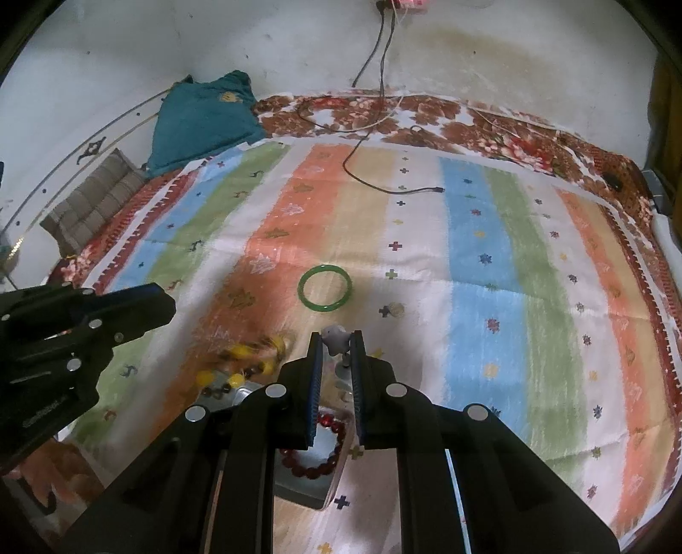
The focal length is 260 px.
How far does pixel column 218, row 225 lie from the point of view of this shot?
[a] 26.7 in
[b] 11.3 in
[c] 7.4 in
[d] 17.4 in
d

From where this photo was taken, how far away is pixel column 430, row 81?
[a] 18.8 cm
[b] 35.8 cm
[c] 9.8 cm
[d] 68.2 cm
d

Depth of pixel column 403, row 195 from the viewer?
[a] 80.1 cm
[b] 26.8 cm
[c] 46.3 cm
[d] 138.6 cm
c

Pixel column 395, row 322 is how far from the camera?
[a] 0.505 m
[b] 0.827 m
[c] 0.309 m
c

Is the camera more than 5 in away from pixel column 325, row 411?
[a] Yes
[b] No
a

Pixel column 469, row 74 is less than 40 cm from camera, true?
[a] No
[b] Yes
a

